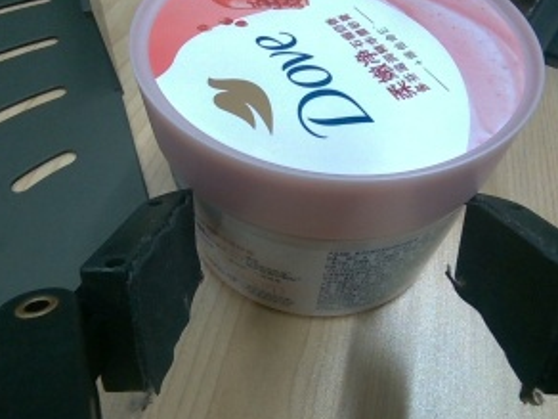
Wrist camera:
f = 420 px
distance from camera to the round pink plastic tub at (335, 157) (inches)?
2.8 inches
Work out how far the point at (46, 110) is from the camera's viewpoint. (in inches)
7.1 inches
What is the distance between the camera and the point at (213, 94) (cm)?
7.8 centimetres
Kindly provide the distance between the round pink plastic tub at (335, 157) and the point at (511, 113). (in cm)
3.5 centimetres
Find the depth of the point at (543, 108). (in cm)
18.6 centimetres
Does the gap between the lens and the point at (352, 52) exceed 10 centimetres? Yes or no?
no
